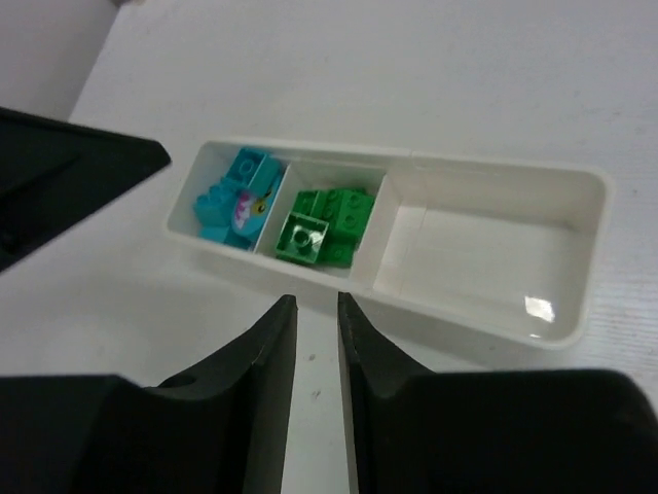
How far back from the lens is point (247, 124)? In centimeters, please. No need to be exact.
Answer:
43 cm
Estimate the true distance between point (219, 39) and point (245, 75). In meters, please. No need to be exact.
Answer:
0.10 m
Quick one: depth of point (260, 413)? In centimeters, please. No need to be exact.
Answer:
9 cm
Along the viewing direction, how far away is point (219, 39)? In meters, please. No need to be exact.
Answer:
0.52 m
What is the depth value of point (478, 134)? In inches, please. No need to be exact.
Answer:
12 in
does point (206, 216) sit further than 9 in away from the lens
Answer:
yes
